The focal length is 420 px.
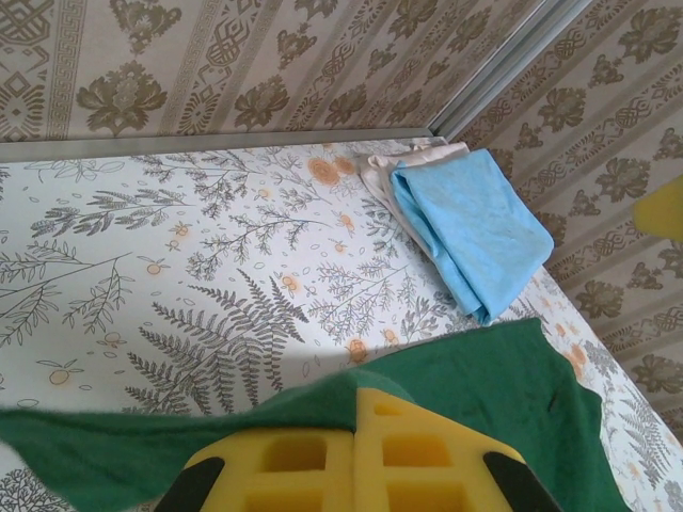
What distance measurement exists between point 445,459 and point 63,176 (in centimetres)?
32.0

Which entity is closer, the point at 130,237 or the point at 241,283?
the point at 130,237

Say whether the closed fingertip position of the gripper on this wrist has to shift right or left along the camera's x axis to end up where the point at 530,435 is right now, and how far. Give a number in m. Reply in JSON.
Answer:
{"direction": "right", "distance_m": 0.184}

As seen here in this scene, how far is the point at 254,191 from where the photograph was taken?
15.23 inches

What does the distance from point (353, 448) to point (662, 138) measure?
2.281 feet

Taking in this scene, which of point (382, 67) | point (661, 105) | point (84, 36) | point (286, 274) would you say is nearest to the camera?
point (84, 36)

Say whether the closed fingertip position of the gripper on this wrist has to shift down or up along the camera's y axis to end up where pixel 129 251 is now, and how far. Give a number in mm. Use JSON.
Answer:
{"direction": "up", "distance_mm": 38}

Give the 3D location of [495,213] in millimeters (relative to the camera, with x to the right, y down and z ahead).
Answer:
(209, -60, 577)

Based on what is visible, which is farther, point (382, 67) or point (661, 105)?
point (661, 105)

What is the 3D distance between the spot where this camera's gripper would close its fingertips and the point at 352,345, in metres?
0.26

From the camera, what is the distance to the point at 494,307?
17.53 inches

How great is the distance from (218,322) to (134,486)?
0.11 m

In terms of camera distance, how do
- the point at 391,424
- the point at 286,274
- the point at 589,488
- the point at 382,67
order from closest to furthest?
the point at 391,424 < the point at 286,274 < the point at 589,488 < the point at 382,67

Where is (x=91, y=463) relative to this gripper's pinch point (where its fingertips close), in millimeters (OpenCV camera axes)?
(-132, 72, 117)

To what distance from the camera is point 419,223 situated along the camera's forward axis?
45.8cm

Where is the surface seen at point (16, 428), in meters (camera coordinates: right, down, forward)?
(-0.161, 0.084, 0.201)

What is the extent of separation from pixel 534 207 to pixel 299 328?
53.5 cm

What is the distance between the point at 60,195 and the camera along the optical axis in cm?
27.9

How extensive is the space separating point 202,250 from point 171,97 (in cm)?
14.0

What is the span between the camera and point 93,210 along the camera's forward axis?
0.29m

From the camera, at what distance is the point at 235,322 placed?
0.30 metres

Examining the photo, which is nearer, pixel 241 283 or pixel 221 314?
pixel 221 314

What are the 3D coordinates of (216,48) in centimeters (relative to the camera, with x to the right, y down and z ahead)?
(-10.5, -17.0, 33.6)

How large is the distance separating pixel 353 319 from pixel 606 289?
500 mm

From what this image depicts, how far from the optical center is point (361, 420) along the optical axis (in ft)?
0.24

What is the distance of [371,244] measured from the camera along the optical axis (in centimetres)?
44.3

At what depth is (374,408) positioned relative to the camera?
80mm
